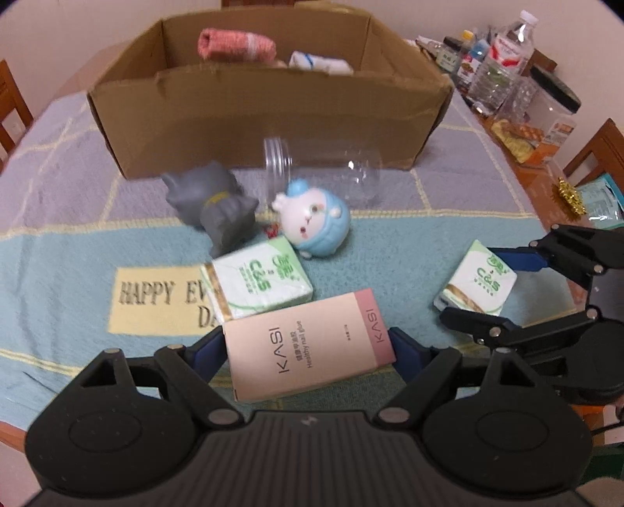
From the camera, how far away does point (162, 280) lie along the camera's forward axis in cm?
19.4

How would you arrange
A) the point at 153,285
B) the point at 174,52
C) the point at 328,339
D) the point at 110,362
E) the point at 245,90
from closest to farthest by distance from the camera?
the point at 110,362
the point at 328,339
the point at 245,90
the point at 153,285
the point at 174,52

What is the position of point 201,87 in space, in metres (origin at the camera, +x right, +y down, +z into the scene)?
(-0.073, -0.120, 0.163)

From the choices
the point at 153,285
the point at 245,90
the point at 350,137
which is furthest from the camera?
the point at 350,137

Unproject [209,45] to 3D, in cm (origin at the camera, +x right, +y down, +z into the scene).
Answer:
(-11.0, -23.9, 24.0)

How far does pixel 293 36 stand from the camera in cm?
30.2

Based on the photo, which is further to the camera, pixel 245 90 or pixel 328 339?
pixel 245 90

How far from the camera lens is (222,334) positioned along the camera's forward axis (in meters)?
0.132

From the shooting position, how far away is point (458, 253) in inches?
9.27

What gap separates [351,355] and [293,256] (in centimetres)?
8.4

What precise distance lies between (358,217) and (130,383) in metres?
0.209

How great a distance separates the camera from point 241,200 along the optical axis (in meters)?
0.185

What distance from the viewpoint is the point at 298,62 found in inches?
11.64

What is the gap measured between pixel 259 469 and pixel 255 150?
229 mm

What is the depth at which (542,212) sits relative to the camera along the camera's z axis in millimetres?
291

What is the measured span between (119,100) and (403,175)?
264 mm

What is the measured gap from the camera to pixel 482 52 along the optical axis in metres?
0.346

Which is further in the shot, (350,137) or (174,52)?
(174,52)

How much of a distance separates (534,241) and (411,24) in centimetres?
128.1

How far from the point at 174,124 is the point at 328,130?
122 mm

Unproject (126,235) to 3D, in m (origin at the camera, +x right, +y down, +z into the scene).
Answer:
(-0.151, -0.023, 0.207)

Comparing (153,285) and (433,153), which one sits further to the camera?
(433,153)

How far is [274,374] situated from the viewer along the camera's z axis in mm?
125
